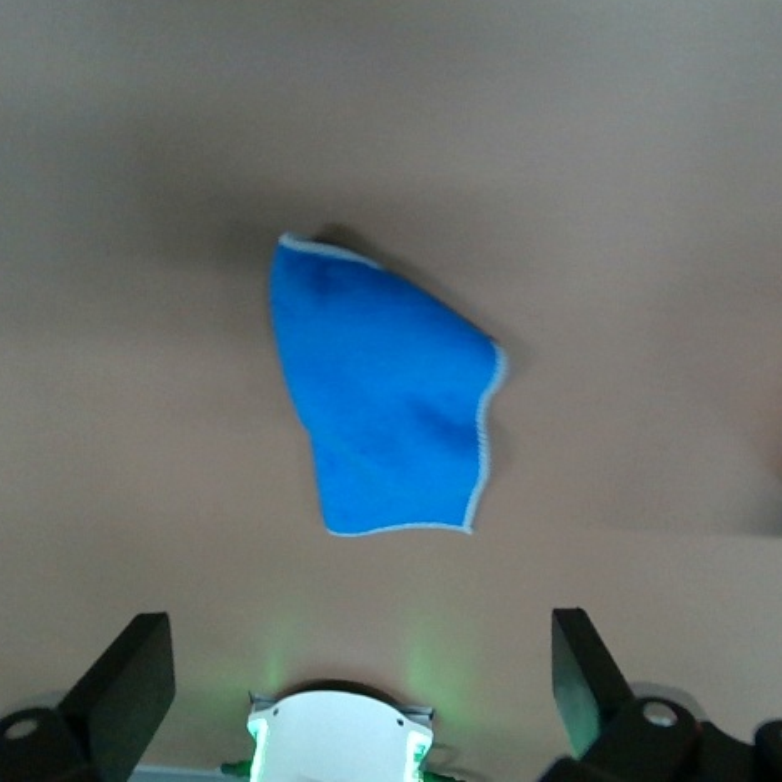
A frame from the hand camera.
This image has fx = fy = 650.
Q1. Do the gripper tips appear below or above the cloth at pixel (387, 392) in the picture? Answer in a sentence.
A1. In the picture, the gripper tips are below the cloth at pixel (387, 392).

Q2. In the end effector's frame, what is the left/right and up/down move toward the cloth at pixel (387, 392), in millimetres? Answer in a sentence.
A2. The in-plane displacement from the gripper axis to the cloth at pixel (387, 392) amounts to 1 mm to the right and 29 mm up.

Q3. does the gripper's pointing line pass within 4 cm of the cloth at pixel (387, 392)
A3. Yep.

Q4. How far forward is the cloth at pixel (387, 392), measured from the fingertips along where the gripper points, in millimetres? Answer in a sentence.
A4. The forward offset of the cloth at pixel (387, 392) from the gripper's fingertips along the gripper's pointing direction is 224 mm.

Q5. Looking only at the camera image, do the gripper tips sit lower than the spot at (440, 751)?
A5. Nope.

